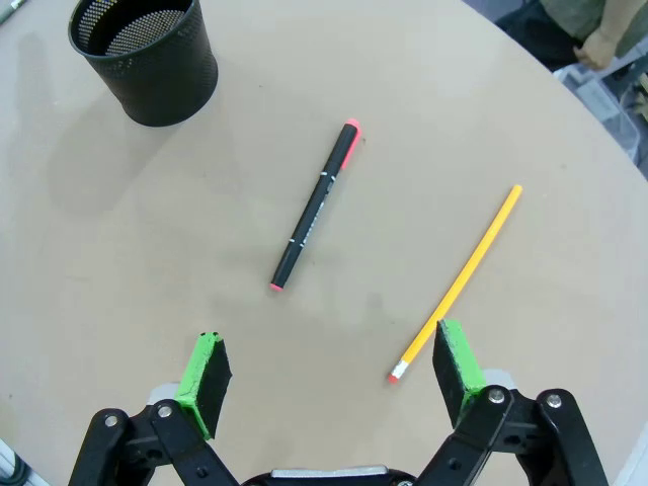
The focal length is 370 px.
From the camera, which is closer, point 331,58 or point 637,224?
point 331,58

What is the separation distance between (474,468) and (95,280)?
25.4 cm

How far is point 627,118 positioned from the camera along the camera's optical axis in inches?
49.14

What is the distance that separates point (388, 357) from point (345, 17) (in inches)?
10.93

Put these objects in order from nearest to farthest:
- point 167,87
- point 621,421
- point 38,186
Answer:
point 167,87, point 38,186, point 621,421

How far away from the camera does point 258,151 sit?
0.821 ft

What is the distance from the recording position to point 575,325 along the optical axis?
27.6 centimetres

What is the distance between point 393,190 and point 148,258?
0.180 metres

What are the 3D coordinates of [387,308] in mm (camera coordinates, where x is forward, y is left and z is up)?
(253, -44, -39)

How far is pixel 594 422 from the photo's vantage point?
273 millimetres

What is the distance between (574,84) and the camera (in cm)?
120.0

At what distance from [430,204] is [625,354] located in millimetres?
281

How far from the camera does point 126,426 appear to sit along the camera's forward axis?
0.264 ft

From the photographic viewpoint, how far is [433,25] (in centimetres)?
28.1

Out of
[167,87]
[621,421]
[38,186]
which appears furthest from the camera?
[621,421]

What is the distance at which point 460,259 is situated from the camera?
26.4 cm

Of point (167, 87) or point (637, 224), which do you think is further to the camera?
point (637, 224)

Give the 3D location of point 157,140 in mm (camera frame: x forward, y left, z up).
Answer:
(241, 122, 82)

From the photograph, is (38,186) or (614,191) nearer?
(38,186)

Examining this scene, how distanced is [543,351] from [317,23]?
0.337m

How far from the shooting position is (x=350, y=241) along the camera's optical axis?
25.3 cm

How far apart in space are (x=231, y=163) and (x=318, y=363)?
0.497 feet

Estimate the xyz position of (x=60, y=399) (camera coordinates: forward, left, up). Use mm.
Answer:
(213, 203, -113)
